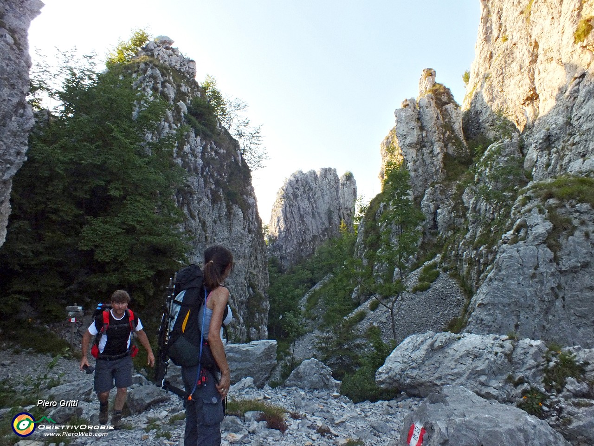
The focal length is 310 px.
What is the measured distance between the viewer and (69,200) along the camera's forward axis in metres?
12.6

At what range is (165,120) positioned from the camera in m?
22.1

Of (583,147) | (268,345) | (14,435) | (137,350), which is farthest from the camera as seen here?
(583,147)

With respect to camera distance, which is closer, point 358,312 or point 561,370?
point 561,370

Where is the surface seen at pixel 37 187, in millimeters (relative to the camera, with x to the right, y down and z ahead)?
(-9690, -1327, 11664)

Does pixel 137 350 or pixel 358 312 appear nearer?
pixel 137 350

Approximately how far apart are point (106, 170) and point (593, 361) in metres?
16.7

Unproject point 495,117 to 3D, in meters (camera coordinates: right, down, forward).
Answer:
(23.69, -12.55, 37.25)

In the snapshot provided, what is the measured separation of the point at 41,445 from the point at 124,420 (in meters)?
1.85

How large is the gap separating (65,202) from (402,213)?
52.4 ft

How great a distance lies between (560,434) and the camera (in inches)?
170

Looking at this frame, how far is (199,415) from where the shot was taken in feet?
10.9

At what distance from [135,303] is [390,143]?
4627cm

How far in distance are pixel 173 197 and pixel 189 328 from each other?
1806cm

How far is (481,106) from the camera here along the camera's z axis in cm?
4072

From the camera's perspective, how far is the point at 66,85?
14469mm

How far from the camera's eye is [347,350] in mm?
13227

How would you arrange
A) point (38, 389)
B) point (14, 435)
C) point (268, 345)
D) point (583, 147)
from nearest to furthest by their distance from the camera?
point (14, 435), point (38, 389), point (268, 345), point (583, 147)

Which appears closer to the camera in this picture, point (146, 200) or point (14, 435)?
point (14, 435)

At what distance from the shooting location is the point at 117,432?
5266 millimetres

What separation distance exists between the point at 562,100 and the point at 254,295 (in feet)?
96.5

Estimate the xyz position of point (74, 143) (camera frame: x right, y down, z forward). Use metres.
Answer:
(-9.21, -3.29, 12.89)

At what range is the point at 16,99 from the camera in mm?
8250
